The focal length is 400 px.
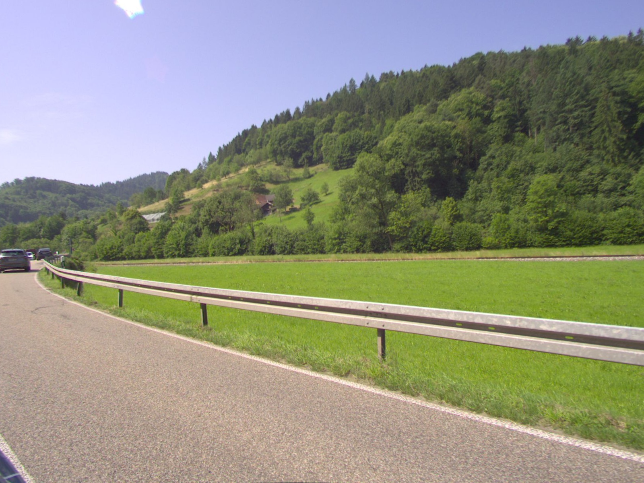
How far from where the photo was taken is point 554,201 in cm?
7765

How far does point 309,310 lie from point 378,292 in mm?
6713

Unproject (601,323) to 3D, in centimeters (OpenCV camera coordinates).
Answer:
(1156, 330, 1744)

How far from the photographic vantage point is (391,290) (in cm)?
2970

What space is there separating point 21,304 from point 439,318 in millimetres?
17258

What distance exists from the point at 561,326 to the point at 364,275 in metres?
24.0

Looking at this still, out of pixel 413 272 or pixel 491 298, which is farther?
pixel 413 272

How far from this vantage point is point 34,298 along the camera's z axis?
42.9 ft

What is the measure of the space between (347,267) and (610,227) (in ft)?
177

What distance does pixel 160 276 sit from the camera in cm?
5558

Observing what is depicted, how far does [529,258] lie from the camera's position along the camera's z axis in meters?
50.7

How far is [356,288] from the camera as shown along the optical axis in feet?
103

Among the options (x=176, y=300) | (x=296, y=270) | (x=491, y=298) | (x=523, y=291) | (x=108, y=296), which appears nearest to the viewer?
(x=176, y=300)

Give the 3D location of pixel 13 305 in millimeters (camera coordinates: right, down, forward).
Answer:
(-8950, 1810, 11154)

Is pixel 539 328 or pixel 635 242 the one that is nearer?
pixel 539 328

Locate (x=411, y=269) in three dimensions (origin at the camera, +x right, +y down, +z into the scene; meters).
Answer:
(9.46, 2.91, 43.30)

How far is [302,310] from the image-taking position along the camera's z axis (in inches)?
959

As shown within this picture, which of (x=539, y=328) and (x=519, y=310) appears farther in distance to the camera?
(x=519, y=310)

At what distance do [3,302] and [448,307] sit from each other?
19.8 meters

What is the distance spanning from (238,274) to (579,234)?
206 feet

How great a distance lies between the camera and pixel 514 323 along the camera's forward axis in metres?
18.4

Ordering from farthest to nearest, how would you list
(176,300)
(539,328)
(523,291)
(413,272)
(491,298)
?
(413,272) > (523,291) > (491,298) > (539,328) > (176,300)

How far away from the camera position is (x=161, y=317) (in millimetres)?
22329
